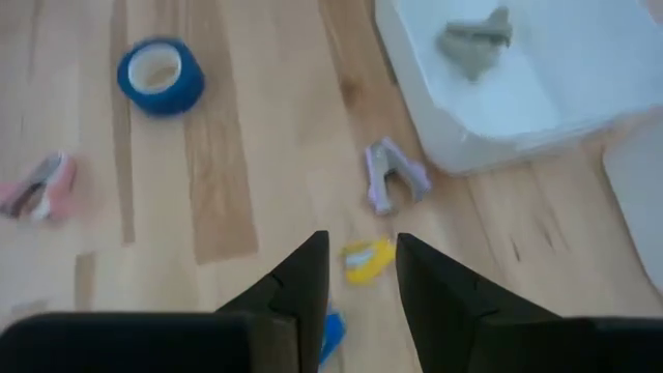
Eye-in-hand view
Camera-frame coordinates of the blue tape roll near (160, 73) (x right, y down, z forward), in m?
(-0.137, -0.093, 0.268)

